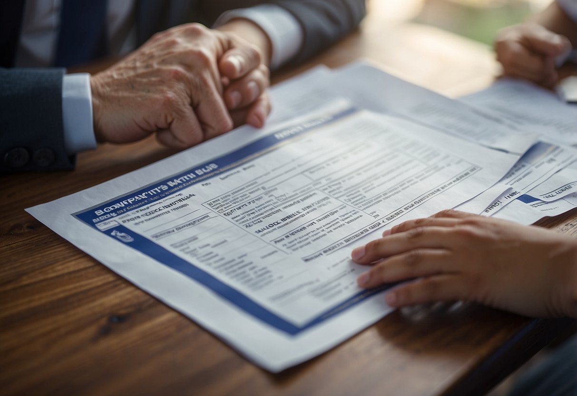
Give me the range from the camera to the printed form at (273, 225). 0.463 meters.
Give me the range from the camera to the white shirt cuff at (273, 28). 0.689 meters.
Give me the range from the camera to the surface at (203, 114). 0.560 meters.
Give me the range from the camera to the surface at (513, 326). 0.417 meters.
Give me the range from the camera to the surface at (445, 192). 0.496 meters.
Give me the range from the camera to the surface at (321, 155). 0.535 meters.
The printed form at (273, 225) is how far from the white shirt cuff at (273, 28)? 0.281 meters.
